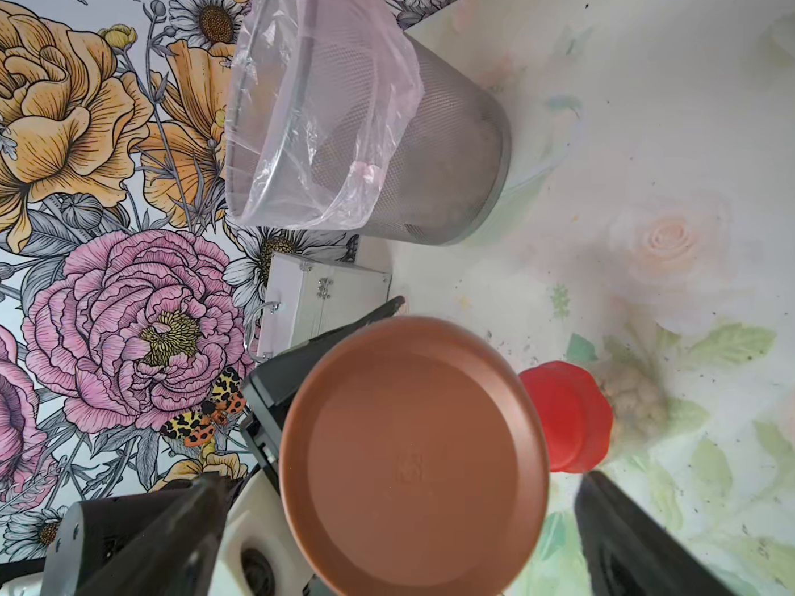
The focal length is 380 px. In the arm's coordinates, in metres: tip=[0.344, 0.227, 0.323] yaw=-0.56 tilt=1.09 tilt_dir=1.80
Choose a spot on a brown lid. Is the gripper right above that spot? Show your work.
Brown lid: pixel (414, 458)
Going straight down, the gripper lands at: (443, 479)
Gap right in the image ≈ -0.005 m
Gap up in the image ≈ 0.005 m
Image right, in the arm's axes = (cos(yaw), sin(yaw)) = (cos(-0.56), sin(-0.56)) = (0.847, -0.531)
Image up, in the arm's axes = (-sin(yaw), cos(yaw)) = (0.531, 0.847)
Move = gap right · image right + gap up · image up = -0.005 · (0.847, -0.531) + 0.005 · (0.531, 0.847) = (-0.002, 0.007) m
New position = tip + move = (0.344, 0.227) + (-0.002, 0.007) = (0.342, 0.234) m
Length of the move = √((-0.002)² + 0.007²) = 0.007 m
Lined up (within 0.02 m)? 0.007 < 0.02, so yes
